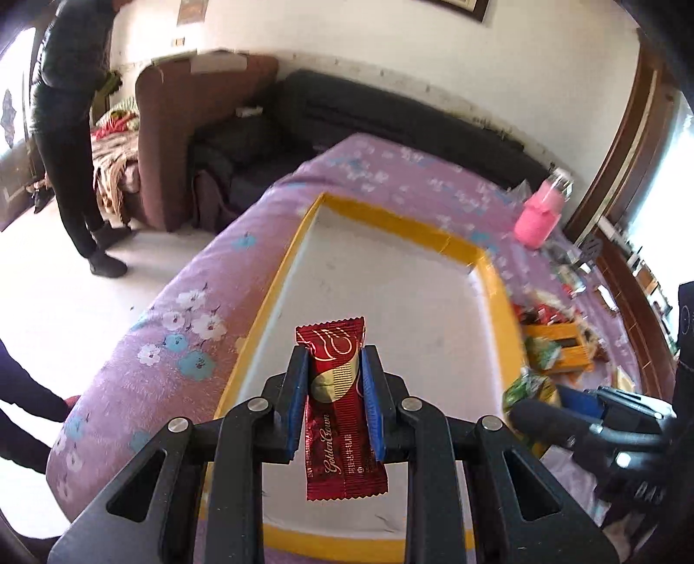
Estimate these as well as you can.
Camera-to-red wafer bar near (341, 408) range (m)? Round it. 0.09
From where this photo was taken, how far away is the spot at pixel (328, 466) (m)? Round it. 0.08
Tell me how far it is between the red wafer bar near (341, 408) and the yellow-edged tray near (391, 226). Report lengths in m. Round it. 0.25
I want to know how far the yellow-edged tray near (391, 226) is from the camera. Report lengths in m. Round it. 0.31
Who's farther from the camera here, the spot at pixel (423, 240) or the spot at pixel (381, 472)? spot at pixel (423, 240)
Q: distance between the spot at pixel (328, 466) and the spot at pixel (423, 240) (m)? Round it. 0.28
